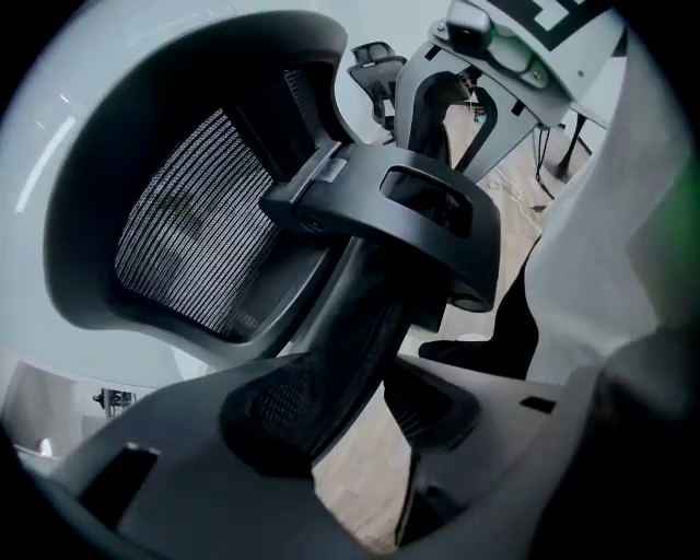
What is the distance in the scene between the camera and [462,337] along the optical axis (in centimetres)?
68.8

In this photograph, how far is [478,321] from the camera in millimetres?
702

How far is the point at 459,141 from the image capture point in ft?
4.24
